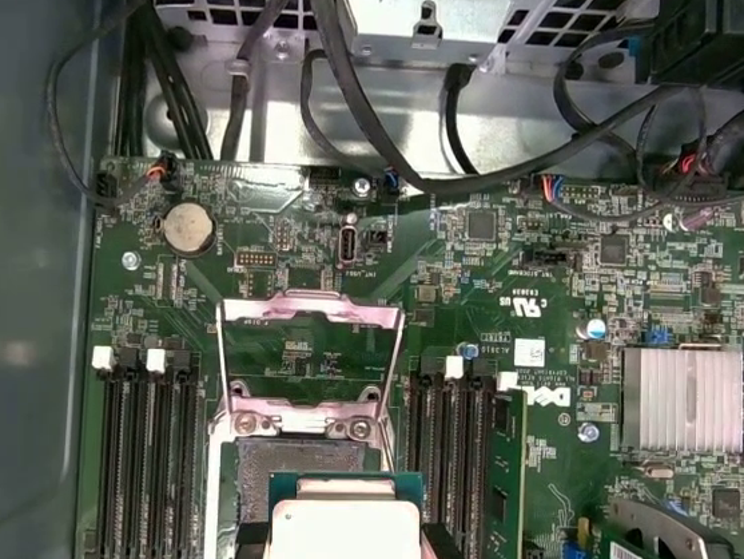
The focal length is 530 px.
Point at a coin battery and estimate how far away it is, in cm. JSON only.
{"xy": [184, 228], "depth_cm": 21.5}
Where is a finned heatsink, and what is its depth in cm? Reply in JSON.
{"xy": [681, 399], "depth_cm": 21.1}
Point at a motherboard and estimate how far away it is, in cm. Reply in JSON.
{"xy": [492, 264], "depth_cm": 22.5}
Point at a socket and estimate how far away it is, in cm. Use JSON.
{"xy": [297, 458], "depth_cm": 21.2}
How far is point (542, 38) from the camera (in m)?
0.229
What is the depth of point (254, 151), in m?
0.238
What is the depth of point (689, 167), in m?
0.216
